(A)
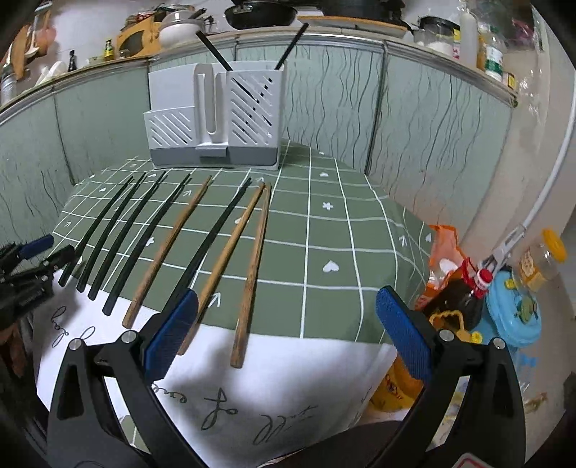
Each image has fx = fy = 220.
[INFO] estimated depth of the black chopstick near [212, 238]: 22.0 cm
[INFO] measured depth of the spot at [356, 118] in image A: 54.8 cm
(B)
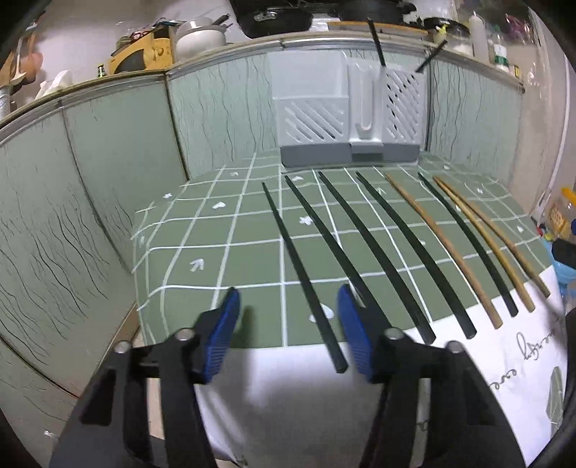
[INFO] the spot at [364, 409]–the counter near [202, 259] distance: 16.4 cm
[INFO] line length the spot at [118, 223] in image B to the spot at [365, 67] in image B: 70.5 cm
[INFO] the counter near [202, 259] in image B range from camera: 18.0 cm
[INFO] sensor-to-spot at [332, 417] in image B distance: 8.0 cm
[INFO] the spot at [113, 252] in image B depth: 49.9 cm
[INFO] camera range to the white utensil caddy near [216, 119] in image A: 30.0 cm
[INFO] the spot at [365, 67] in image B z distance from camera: 22.4 cm
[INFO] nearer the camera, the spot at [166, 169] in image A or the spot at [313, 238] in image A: The spot at [313, 238] in image A
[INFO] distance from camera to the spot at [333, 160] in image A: 40.5 cm
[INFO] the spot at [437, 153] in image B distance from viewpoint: 56.1 cm
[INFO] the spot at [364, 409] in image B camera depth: 8.0 cm
